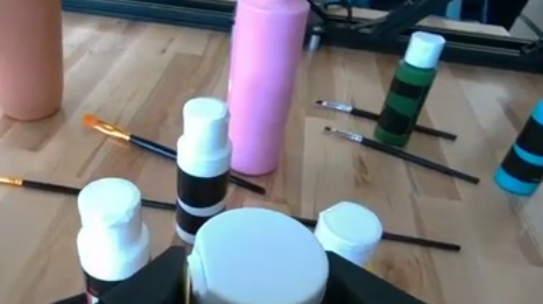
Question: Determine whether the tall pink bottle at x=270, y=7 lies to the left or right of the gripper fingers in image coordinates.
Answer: right

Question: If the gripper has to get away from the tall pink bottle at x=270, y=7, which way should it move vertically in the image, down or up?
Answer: down

